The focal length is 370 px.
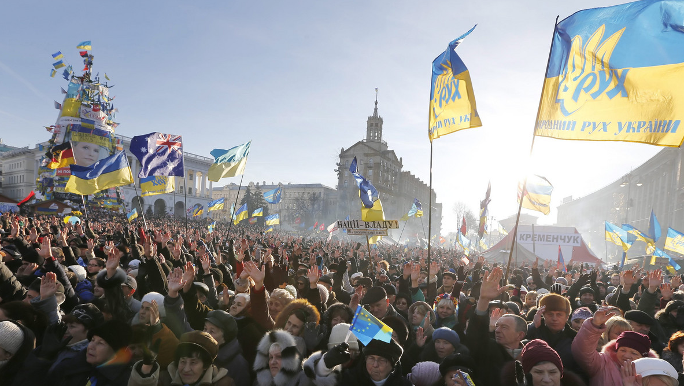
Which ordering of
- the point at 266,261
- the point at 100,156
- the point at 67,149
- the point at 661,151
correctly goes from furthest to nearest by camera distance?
the point at 661,151 → the point at 100,156 → the point at 67,149 → the point at 266,261

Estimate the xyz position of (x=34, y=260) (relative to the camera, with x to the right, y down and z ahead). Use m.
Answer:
(-4.67, 1.03, 5.63)

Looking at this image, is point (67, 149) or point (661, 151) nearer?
point (67, 149)

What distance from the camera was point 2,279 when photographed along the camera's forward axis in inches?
173

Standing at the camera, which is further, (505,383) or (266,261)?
(266,261)

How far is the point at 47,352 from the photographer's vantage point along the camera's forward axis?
10.8 feet

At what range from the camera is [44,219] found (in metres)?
21.2

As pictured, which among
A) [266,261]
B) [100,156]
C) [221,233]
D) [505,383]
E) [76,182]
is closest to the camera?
[505,383]

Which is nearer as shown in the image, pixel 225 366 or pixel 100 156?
pixel 225 366

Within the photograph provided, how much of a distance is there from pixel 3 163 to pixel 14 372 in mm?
100656

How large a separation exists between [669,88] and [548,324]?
300cm

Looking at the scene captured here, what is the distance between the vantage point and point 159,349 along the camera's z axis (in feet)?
11.4

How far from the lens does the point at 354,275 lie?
8.72 m

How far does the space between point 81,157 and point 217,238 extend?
3333cm

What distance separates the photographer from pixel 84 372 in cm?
303

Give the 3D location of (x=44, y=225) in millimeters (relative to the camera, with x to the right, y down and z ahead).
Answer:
(-12424, 1377, 15476)

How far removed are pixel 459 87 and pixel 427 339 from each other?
4.48 m

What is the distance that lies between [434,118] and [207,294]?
4.97m

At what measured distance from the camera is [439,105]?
6.97m

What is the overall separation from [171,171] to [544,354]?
1116 centimetres

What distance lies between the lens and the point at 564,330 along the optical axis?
382 centimetres

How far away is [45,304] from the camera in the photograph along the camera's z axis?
3.82 meters

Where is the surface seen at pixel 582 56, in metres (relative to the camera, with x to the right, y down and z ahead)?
(3.17, -1.80, 4.85)
